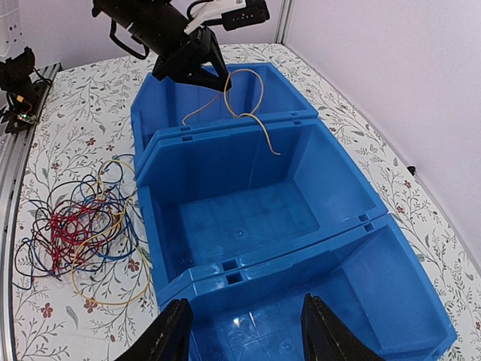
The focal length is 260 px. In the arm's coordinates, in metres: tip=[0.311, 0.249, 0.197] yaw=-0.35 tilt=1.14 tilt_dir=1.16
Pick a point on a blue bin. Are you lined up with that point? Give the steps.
Blue bin: pixel (226, 204)
Where the gripper would land if it went straight down: (220, 339)
Gap right in the picture ≈ 0.003 m
Gap up in the picture ≈ 0.175 m
Picture right, in the arm's axes = (cos(yaw), sin(yaw)) = (cos(-0.35), sin(-0.35)) = (0.939, -0.343)
Picture up, in the arm's axes = (-sin(yaw), cos(yaw)) = (0.343, 0.939)
Move = gap right × picture right + gap up × picture up = 0.003 × (0.939, -0.343) + 0.175 × (0.343, 0.939) = (0.063, 0.163) m
New position = tip + move = (0.311, 0.249) + (0.063, 0.163) = (0.374, 0.412) m
Distance to move = √(0.063² + 0.163²) = 0.175 m
Lined up (within 0.02 m)? 0.175 ≥ 0.02, so no
